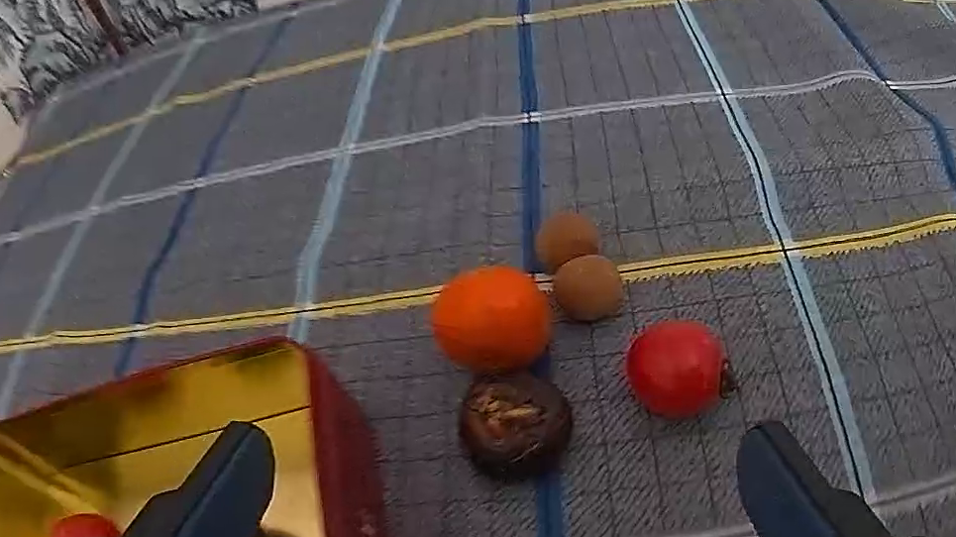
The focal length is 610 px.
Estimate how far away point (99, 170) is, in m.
0.388
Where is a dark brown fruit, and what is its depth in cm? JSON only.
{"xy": [514, 423], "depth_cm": 18.5}
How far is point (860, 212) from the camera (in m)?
0.235
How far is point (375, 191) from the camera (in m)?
0.301
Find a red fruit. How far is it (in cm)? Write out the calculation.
Location: (674, 368)
Endpoints: (626, 385), (726, 353)
Size in pixels = √((726 - 626)² + (385 - 353)²) = 105 px
Actual size ≈ 3.4 cm
Depth = focal length · actual size / size in pixels = 610 · 3.4 / 105 = 19.8 cm
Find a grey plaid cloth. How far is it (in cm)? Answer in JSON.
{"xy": [904, 280], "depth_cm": 20.9}
